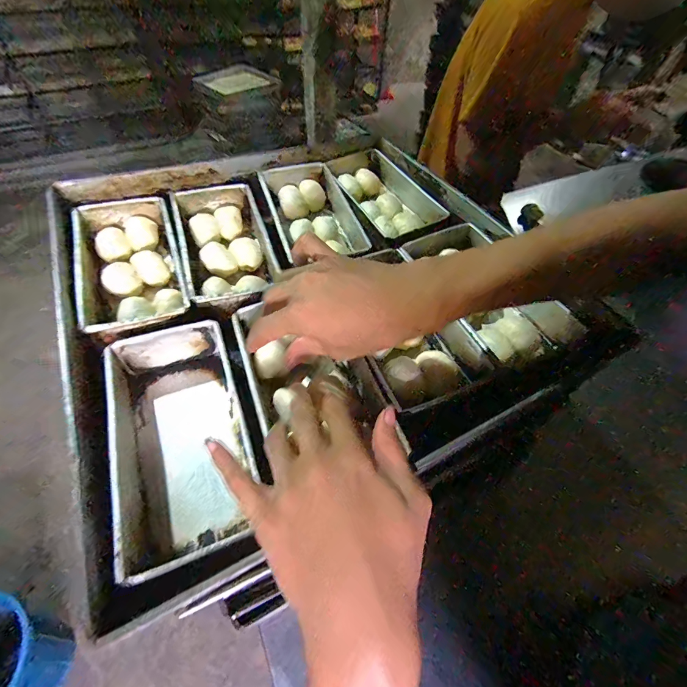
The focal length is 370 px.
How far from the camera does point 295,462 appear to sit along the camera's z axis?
233 millimetres

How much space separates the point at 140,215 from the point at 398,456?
17.23 inches

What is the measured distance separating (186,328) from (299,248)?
0.441 ft

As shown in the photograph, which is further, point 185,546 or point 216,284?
point 216,284

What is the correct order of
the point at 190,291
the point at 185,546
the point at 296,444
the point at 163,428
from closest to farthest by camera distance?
1. the point at 296,444
2. the point at 185,546
3. the point at 163,428
4. the point at 190,291

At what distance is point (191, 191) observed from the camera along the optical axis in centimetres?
47.8

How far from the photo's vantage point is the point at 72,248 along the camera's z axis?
0.39 m

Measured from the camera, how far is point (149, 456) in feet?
1.06

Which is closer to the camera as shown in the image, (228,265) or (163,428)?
(163,428)

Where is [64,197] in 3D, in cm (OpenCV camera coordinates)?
(-32.3, -17.0, 43.1)

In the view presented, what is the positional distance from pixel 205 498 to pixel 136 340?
0.502 ft

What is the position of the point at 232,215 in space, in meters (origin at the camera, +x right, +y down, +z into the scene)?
(-0.144, -0.166, 0.483)

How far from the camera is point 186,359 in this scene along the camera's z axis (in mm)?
376

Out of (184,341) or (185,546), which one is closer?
(185,546)

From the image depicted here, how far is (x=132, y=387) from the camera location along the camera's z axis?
0.35 m

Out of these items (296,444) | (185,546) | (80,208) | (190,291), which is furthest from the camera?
(80,208)

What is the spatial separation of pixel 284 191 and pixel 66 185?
0.846 ft

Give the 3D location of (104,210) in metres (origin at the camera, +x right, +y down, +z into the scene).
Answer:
(-0.289, -0.160, 0.448)

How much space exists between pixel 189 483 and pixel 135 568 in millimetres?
76

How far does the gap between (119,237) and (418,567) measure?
1.557ft

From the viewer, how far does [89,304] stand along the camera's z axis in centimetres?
36.7

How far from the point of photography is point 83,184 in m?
0.43

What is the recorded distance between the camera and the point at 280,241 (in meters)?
0.44
